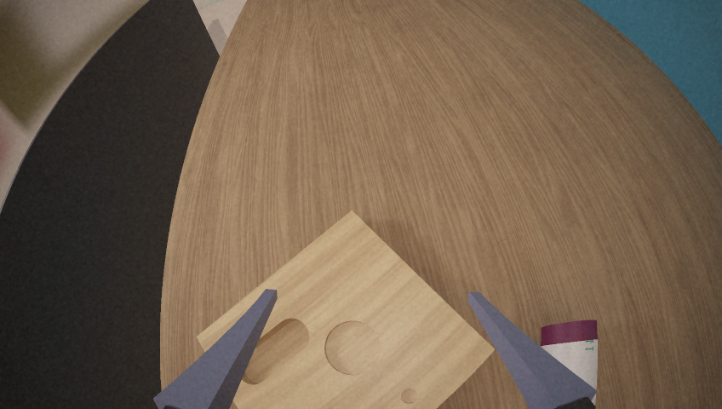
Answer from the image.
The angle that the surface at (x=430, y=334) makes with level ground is 0°.
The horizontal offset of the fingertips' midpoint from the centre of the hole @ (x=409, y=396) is 6.1 cm.
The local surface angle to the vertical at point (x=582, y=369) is 86°.
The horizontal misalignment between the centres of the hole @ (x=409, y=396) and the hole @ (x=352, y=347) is 5.5 cm.
